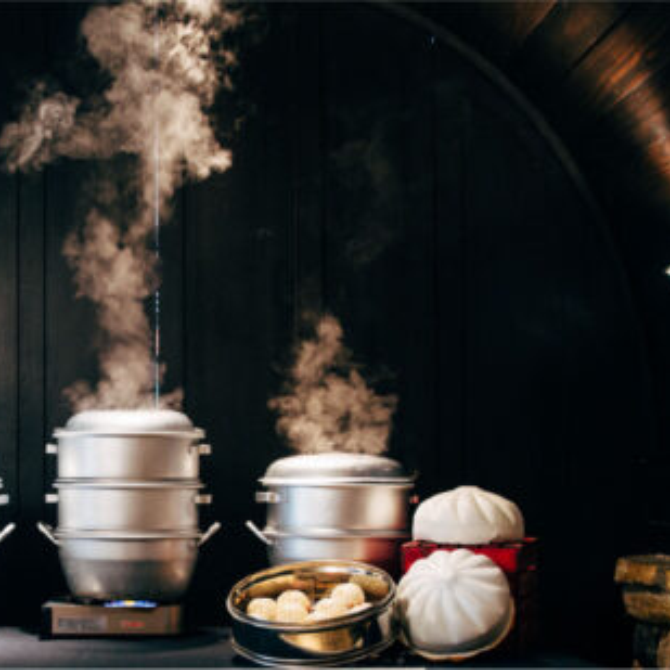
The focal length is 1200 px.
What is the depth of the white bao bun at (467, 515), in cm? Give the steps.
Opposite edges: (411, 519), (524, 519)
Actual size ~ 36.4 cm
Size in the image = 524 - 411 = 113 px
Distance from the camera = focal length * actual size / size in the image = 1200 * 36.4 / 113 = 386.5 cm
